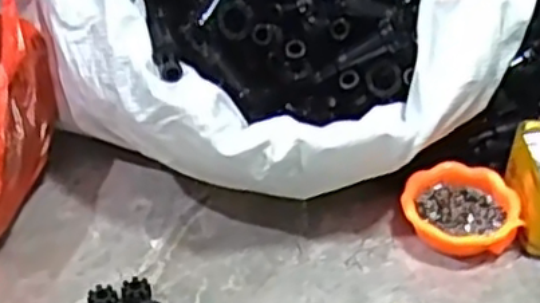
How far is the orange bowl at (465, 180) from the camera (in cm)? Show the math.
Edges: (400, 207), (521, 207)
True span ≈ 8.2 cm
Apparent span = 521 − 400 = 121 px
Focal length ≈ 800 px
Depth = focal length × true span / apparent span = 800 × 8.2 / 121 = 54.2 cm
